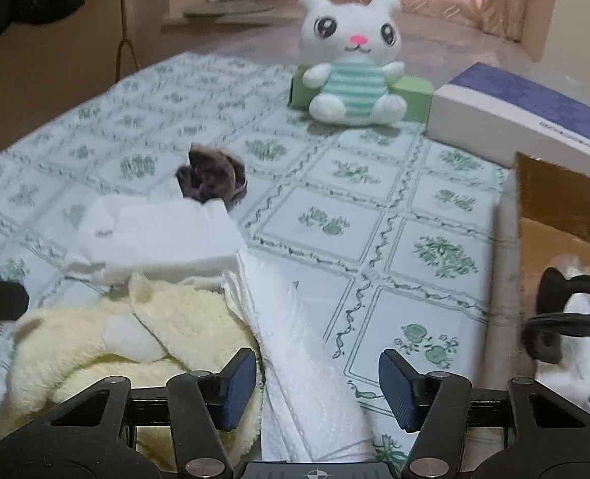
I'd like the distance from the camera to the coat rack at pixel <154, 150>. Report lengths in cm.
Can't see any coat rack.

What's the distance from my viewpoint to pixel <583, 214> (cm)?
28.7

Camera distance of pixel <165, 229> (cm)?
23.6

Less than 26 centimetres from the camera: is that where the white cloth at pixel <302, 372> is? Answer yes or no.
Yes.

